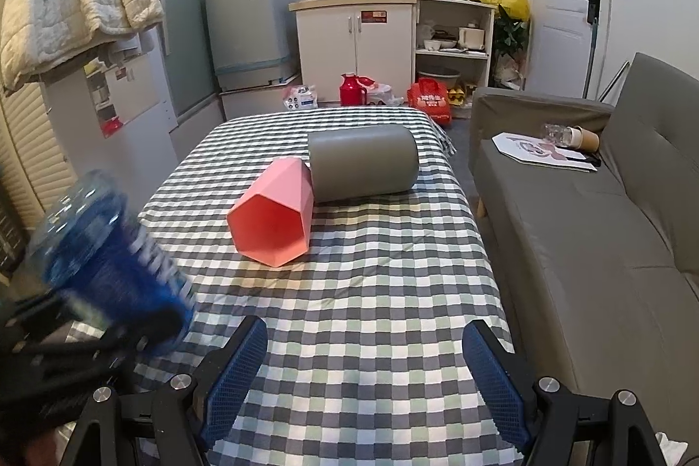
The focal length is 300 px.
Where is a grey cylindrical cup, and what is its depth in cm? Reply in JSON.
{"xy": [364, 163], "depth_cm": 27.2}
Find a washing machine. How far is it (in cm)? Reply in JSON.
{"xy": [253, 28], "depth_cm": 141.9}
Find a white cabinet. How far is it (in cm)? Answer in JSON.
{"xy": [357, 43], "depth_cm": 155.7}
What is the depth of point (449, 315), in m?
0.20
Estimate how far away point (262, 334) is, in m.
0.11
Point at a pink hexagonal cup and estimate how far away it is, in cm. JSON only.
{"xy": [276, 217], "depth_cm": 22.3}
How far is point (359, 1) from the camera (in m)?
1.37
